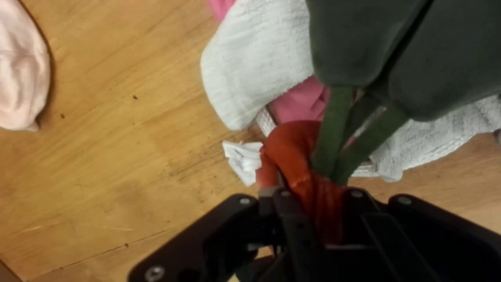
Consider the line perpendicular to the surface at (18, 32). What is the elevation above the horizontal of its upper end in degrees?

26

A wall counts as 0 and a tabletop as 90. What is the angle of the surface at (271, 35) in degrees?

83

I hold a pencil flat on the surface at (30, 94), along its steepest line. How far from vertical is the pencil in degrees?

38

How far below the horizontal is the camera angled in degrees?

64

